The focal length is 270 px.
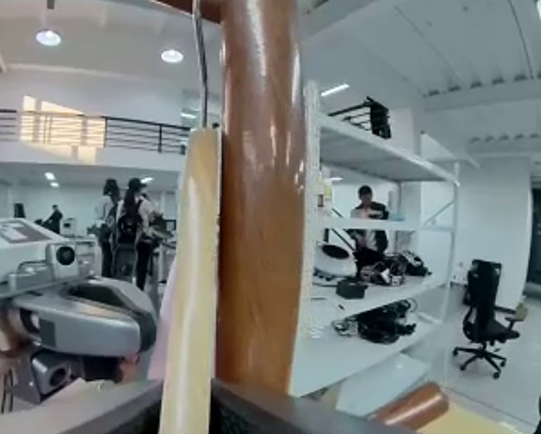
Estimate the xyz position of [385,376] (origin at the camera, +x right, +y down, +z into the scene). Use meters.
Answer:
(1.053, 1.324, 2.180)

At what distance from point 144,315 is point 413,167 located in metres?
2.106

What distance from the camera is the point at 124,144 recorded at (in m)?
5.679

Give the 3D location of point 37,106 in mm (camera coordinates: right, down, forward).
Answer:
(-4960, -2646, 4471)

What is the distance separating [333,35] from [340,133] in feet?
3.702

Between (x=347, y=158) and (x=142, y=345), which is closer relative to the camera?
(x=142, y=345)

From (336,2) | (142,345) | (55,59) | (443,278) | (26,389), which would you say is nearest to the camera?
(142,345)

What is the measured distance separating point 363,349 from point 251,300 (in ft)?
6.233

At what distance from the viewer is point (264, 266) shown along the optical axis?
0.334 ft

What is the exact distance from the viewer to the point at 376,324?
196.4 cm

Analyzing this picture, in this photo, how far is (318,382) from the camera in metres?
1.271

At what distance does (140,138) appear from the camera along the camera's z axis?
589.7 cm

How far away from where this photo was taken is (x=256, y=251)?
0.347 feet

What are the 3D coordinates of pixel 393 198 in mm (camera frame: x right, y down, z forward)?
(1245, -189, 2833)

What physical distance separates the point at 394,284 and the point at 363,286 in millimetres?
487

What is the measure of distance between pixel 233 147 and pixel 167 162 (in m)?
6.764

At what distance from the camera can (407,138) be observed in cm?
298.0

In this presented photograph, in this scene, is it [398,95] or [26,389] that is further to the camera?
[398,95]

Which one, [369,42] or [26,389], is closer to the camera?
[26,389]

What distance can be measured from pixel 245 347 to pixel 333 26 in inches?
80.85

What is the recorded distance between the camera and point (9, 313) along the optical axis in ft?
0.491

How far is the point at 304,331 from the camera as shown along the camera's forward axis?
44.38 inches

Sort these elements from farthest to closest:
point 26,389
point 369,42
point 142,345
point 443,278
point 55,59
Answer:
point 55,59, point 443,278, point 369,42, point 26,389, point 142,345
